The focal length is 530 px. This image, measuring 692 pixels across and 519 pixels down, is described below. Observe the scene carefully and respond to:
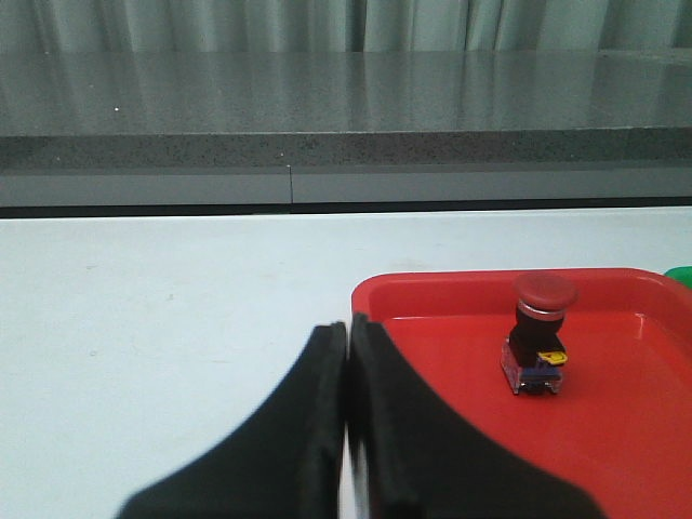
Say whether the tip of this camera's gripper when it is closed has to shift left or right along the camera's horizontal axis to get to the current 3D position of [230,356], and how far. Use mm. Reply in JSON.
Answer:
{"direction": "left", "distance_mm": 85}

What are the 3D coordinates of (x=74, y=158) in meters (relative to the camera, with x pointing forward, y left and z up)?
(0.575, 0.291, 0.085)

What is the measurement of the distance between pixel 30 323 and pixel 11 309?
3.1cm

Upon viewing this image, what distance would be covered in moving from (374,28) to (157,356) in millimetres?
873

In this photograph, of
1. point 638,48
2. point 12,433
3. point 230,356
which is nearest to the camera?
point 12,433

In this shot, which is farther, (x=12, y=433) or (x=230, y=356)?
(x=230, y=356)

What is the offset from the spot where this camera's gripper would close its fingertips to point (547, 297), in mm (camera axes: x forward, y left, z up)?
(211, -123, -4)

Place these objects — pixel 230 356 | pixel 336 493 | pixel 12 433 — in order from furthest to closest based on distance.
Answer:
pixel 230 356
pixel 12 433
pixel 336 493

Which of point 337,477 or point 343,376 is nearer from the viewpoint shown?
point 337,477

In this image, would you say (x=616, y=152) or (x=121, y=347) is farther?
(x=616, y=152)

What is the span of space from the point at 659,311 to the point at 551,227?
183 millimetres

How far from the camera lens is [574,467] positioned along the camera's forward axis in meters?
0.306

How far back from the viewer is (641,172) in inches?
24.12

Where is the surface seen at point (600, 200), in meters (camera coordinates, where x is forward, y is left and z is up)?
(0.630, -0.298, 0.044)

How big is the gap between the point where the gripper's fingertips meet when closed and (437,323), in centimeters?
32.1

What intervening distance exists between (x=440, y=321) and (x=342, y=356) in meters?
0.346

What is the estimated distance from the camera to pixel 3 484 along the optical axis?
0.977 ft

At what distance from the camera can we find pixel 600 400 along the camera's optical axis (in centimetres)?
35.3

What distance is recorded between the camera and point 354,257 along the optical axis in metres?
0.527

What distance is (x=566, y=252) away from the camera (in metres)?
0.542

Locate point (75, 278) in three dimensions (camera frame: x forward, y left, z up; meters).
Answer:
(0.489, 0.247, -0.037)

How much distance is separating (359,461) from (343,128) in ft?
1.703

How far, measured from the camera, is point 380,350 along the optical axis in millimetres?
96

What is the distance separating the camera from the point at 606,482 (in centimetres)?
29.6

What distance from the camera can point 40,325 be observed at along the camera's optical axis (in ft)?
1.396

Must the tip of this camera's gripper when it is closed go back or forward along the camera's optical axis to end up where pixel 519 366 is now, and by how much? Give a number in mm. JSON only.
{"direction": "forward", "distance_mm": 229}

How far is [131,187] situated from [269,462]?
594 millimetres
